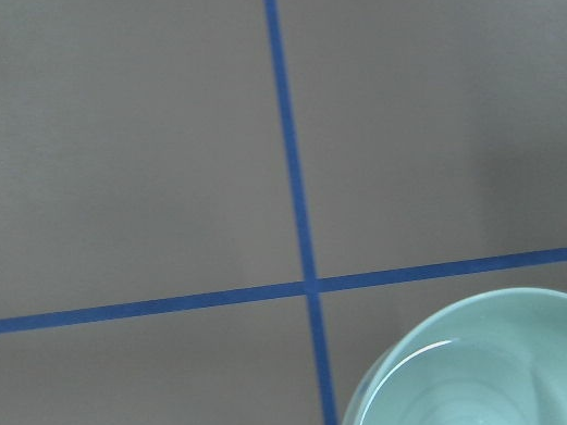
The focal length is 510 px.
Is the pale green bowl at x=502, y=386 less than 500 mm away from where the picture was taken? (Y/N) Y.
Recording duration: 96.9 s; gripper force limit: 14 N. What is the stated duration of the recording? 96.9 s
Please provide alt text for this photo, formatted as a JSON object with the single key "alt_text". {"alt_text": "A pale, rounded container partly in view on a grey surface marked with crossing blue lines."}
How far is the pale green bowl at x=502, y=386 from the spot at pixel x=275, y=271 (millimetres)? 148 mm.
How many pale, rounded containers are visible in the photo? There is one pale, rounded container visible.
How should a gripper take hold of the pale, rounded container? It should grasp the rim gently and keep the container level while lifting it.
